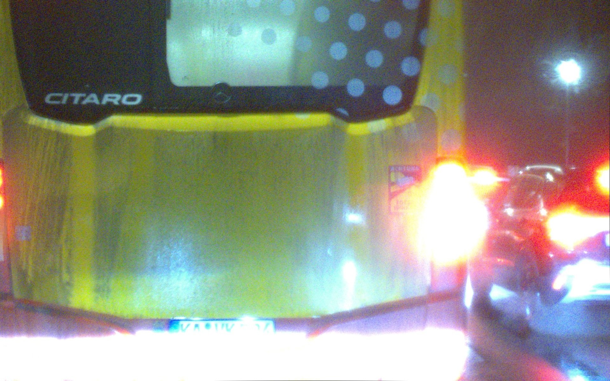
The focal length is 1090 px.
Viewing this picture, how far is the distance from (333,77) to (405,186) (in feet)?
2.11

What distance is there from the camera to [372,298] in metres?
5.39

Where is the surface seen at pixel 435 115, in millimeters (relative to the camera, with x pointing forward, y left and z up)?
(5422, -659, 355)

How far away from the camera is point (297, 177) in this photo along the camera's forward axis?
17.6 ft

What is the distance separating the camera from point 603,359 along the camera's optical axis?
32.0 ft

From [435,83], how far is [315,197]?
825 mm

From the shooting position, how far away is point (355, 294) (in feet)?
17.7

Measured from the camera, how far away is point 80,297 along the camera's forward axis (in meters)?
5.35

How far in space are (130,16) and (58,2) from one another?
36 centimetres

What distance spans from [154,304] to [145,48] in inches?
49.2

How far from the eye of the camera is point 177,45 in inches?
210

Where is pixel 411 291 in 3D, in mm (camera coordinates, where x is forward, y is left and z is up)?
(5400, -541, -516)

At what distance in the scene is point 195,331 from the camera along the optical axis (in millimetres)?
5403

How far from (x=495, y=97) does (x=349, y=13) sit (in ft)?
2.71

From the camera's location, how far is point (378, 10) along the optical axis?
5.37 metres

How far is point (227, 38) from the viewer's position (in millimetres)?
5352

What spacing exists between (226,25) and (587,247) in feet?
18.8

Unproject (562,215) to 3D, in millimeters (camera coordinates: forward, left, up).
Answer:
(10406, -2478, -274)
